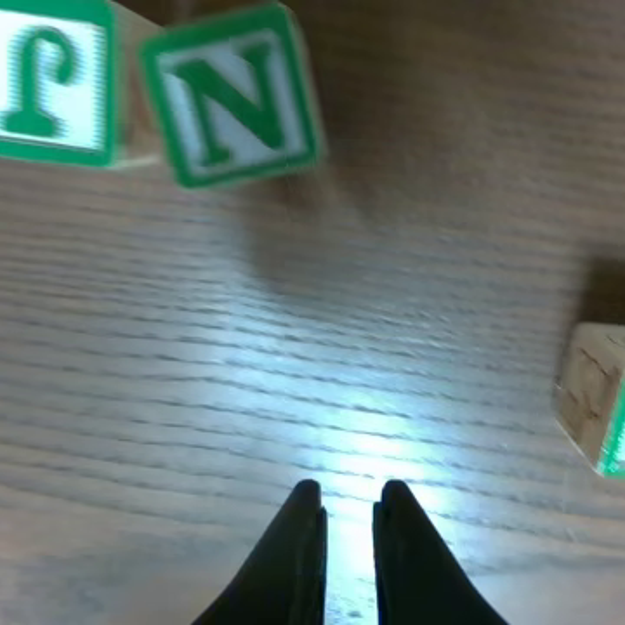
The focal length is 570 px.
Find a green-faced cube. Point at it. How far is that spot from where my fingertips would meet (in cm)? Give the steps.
Where the fingertips would meet: at (337, 513), depth ≈ 9.5 cm
Green-faced cube: at (230, 85), depth ≈ 10.4 cm
Forward = object depth − fingertip depth = 10.4 − 9.5 = 0.9 cm
Right of the fingertips ≈ -2.0 cm
Down from the fingertips ≈ -7.6 cm
Straight-line distance = √(forward² + right² + down²) = √(0.9² + (-2.0)² + (-7.6)²) = 7.9 cm
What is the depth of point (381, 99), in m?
0.134
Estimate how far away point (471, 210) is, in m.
0.142
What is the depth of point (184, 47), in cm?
10.2
